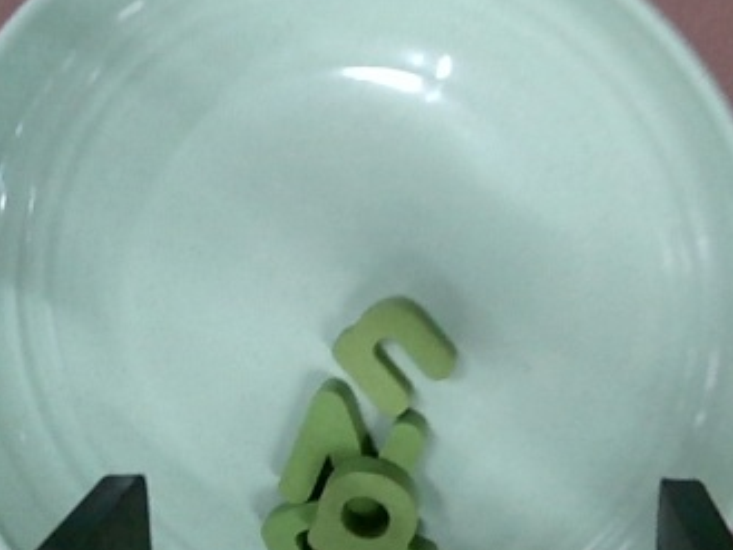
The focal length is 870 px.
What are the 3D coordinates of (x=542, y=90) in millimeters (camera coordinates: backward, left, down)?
(-195, -41, -43)

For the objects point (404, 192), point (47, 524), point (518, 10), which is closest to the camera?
point (518, 10)

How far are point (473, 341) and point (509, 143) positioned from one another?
50 millimetres

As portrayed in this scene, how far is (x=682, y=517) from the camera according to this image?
134 millimetres

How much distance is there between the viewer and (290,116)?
0.691ft

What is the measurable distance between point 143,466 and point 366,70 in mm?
119

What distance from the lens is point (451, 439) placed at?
22.0 centimetres

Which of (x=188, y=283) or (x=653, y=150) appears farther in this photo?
(x=188, y=283)

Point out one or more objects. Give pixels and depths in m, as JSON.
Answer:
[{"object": "green plate", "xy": [3, 103], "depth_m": 0.206}]

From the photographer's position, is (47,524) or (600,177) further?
(47,524)

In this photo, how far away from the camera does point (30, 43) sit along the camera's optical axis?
19.9 centimetres

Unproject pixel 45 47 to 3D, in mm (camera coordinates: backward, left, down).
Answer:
(-202, 73, -52)

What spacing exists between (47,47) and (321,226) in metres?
0.075

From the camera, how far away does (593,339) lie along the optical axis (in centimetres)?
20.7

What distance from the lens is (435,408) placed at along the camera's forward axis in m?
0.219

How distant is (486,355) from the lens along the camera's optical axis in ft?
0.700

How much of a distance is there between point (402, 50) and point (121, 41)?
66mm

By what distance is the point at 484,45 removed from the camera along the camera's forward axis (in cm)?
19.6
